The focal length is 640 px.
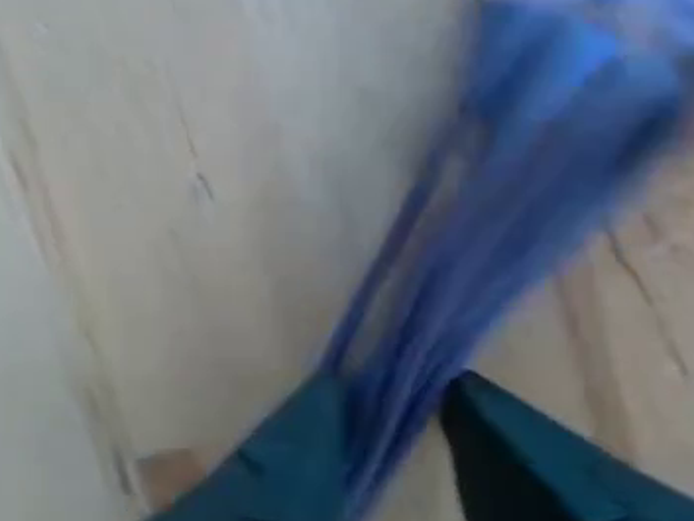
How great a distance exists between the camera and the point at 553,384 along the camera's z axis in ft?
0.293

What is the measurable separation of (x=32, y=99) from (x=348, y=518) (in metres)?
0.076

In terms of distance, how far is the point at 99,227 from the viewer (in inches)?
3.64

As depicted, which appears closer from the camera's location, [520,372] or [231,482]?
[231,482]

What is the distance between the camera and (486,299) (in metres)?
0.088

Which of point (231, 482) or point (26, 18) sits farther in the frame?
point (26, 18)

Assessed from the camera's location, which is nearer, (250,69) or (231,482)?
(231,482)

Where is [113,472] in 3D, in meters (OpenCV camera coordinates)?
(-0.037, 0.033, 0.098)

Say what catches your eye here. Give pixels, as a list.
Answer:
- purple cable [396,411]

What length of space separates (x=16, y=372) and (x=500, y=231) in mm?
76

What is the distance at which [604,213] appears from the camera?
85mm

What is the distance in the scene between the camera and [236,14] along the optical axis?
0.086 metres

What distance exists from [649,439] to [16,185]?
0.098 m

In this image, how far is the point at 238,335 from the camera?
9.0cm

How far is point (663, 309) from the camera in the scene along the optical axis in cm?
8.6

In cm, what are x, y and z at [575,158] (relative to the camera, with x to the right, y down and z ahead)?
(3.0, -1.3, 8.5)

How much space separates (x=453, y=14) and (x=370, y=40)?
11 millimetres

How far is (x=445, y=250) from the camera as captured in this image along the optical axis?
87mm
